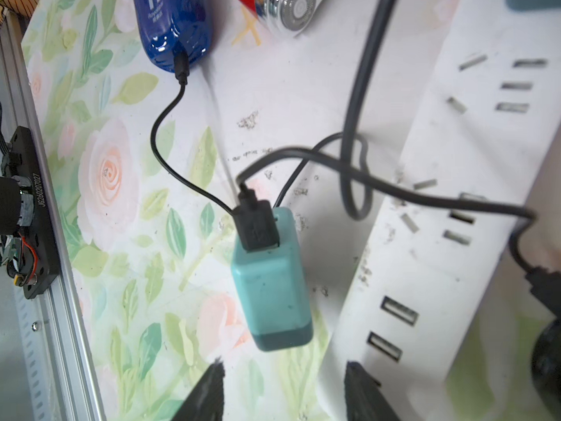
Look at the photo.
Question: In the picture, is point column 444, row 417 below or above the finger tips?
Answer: below

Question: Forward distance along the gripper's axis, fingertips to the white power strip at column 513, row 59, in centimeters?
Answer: 3.6 cm

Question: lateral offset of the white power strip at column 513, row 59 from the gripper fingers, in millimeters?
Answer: 73 mm right

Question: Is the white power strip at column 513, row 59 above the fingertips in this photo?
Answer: yes

